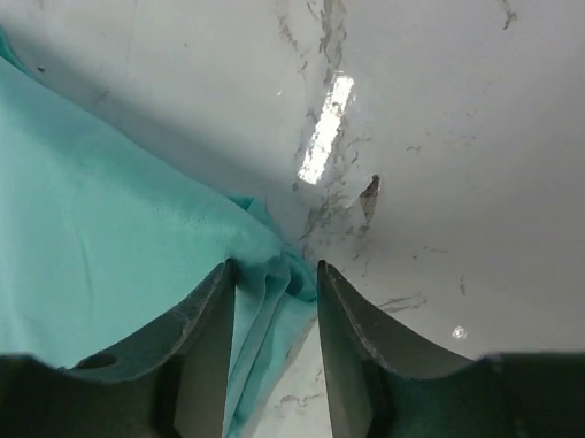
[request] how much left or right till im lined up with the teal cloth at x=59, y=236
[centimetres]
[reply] Left 9 centimeters
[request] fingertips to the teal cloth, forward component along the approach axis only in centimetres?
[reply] Approximately 3 centimeters
